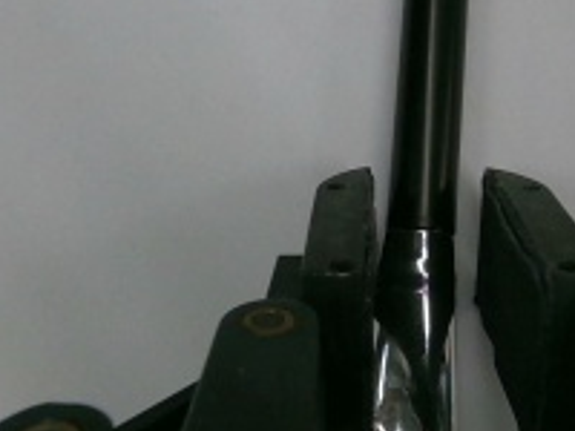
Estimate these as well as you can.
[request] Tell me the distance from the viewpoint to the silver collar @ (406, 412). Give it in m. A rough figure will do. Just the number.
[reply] 0.08
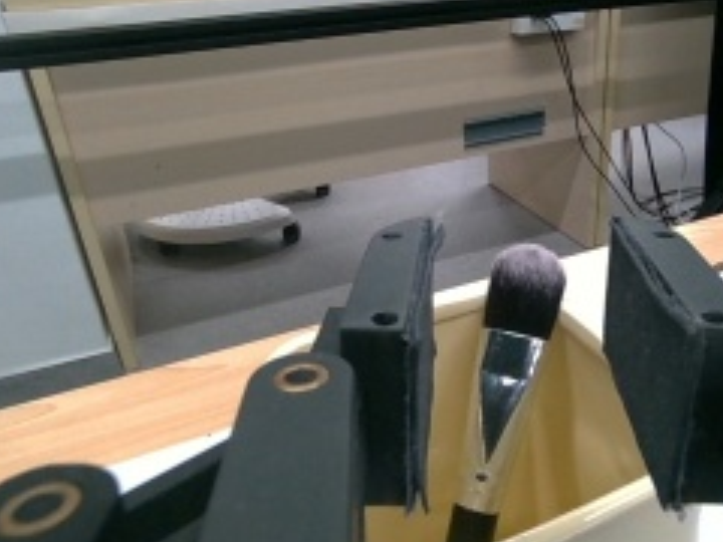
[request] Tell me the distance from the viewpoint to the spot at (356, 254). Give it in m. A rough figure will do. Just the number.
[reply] 1.85
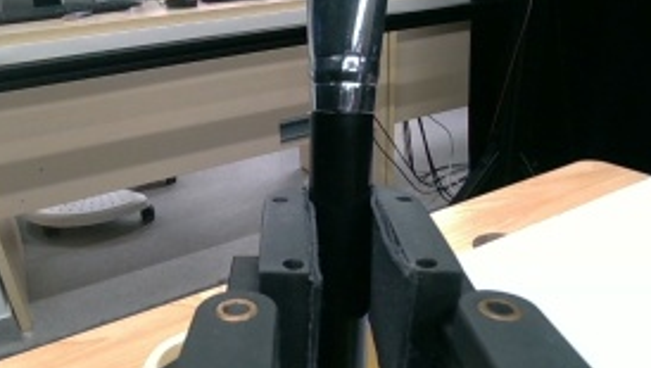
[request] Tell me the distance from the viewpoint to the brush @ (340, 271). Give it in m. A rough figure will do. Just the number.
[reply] 0.10
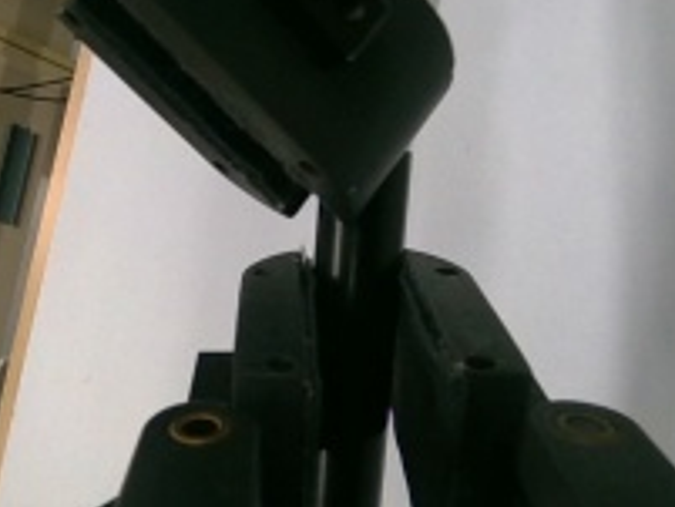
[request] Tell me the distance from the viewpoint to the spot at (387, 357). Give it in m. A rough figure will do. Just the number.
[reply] 0.10
